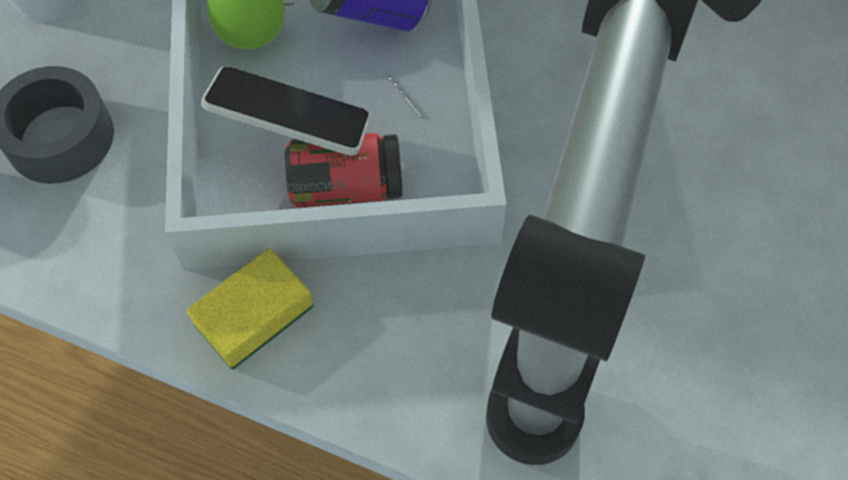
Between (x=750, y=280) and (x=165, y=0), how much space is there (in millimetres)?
675

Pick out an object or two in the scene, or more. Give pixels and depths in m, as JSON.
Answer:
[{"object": "phone", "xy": [286, 110], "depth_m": 0.931}, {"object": "sponge", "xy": [250, 308], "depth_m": 0.896}]

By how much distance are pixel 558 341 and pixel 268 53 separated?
612 millimetres

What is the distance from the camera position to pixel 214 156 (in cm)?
100.4

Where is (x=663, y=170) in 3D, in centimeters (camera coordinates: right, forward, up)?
(23.6, 99.6, 6.8)

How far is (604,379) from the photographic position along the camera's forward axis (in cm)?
89.8

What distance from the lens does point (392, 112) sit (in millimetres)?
1027

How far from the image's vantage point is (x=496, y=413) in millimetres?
848

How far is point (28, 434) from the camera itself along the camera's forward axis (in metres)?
1.813

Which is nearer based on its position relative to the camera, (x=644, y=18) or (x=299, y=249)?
(x=644, y=18)

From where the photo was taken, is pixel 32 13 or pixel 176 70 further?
pixel 32 13

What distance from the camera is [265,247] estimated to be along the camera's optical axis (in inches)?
36.43

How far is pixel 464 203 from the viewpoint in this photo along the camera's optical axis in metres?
0.895

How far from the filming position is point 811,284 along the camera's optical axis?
0.939m

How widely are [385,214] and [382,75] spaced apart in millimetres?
216

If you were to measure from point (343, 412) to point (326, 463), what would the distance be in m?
0.937

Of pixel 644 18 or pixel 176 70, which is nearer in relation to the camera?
pixel 644 18

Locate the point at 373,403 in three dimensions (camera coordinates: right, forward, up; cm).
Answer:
(-4.4, 88.9, -14.4)
